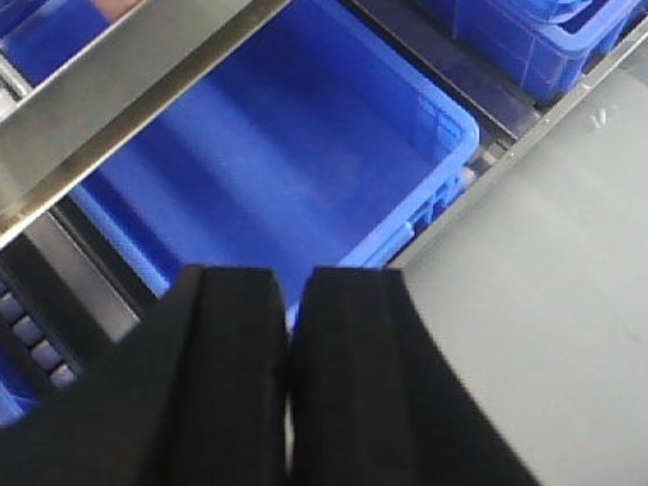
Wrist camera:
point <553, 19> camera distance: 32.2 inches
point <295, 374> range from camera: 4.0 inches
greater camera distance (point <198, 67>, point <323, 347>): point <198, 67>
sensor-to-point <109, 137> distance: 18.0 inches
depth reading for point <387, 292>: 4.3 inches
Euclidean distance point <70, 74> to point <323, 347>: 13.3 inches
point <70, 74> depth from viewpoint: 15.7 inches
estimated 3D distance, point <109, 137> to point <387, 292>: 14.7 inches
